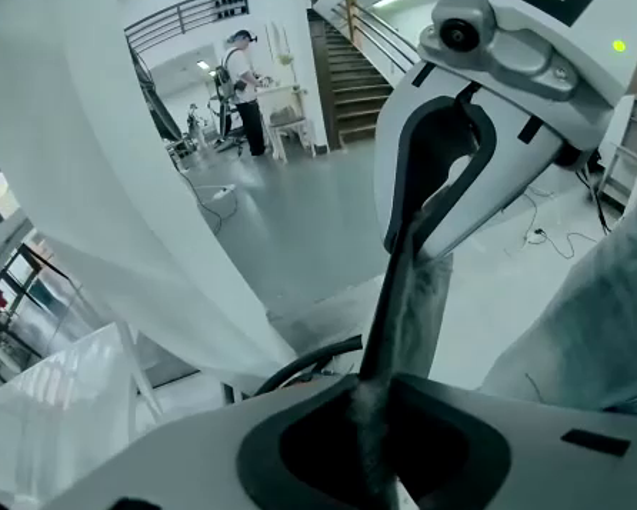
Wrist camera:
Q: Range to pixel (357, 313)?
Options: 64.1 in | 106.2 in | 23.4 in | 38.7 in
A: 38.7 in
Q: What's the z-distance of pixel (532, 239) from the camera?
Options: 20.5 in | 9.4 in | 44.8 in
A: 44.8 in
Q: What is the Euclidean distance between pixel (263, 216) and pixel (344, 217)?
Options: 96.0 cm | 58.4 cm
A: 58.4 cm
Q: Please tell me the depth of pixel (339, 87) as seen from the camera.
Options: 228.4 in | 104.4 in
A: 104.4 in
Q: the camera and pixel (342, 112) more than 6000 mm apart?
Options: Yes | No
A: No
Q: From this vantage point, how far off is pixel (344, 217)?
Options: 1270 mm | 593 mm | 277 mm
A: 1270 mm
